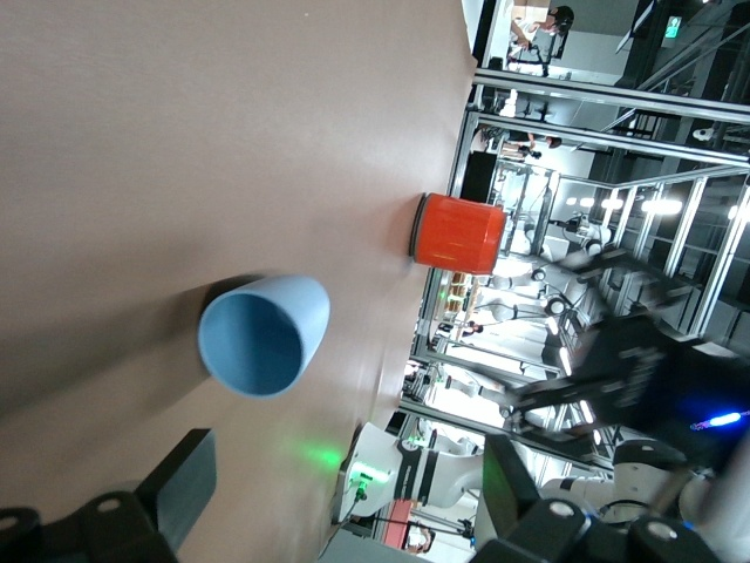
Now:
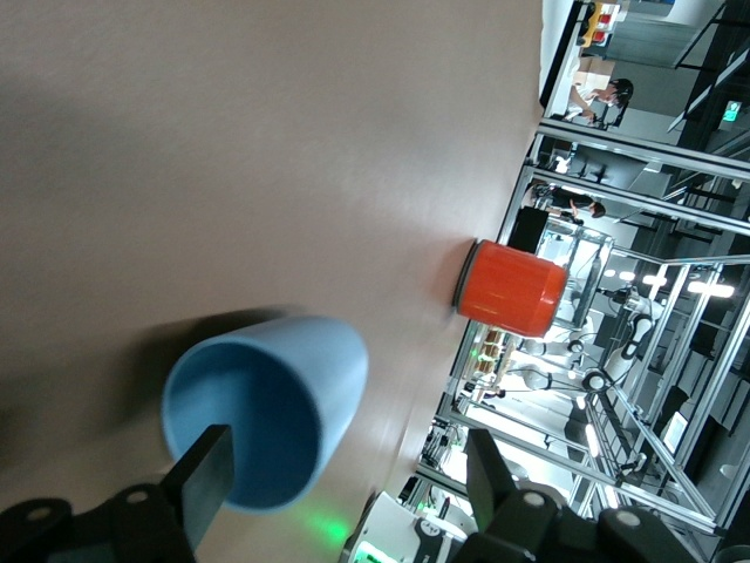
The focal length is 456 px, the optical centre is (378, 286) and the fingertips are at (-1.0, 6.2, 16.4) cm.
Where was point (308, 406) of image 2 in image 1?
[297, 337]
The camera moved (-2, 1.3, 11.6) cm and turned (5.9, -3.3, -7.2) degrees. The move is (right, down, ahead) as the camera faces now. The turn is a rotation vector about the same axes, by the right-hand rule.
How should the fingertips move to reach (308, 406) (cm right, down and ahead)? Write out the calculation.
In image 1: (297, 337)
Lens distortion: small, but the point shifts too little to triangulate reliably
Depth ≈ 25.4 cm
Right of the camera = (x − centre x) × depth ÷ focal length = (308 − 378) × 25.4 ÷ 456 = -3.9 cm
Down from the camera = (y − centre y) × depth ÷ focal length = (406 − 286) × 25.4 ÷ 456 = 6.7 cm
Offset = (right, down, depth) − fingertips = (-3.9, 6.7, 25.4) − (-1.0, 6.2, 16.4) = (-2.9, 0.5, 9.0) cm
Between the fingers? no
